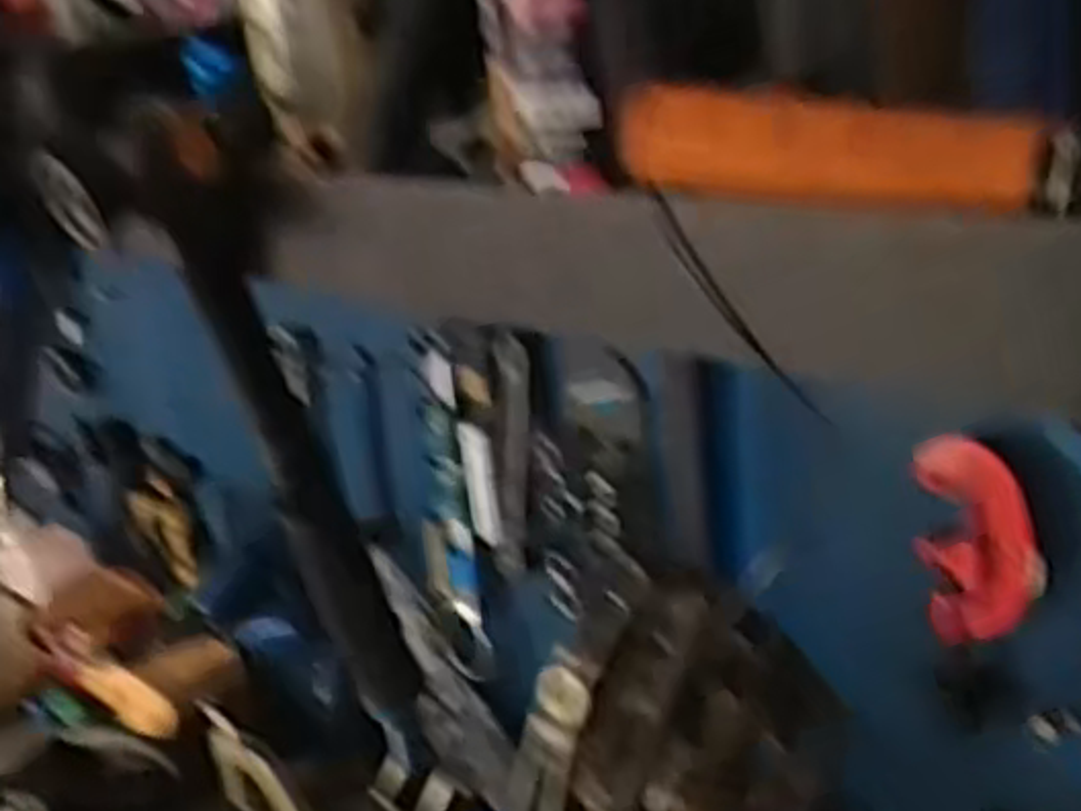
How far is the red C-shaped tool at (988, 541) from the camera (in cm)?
58.2
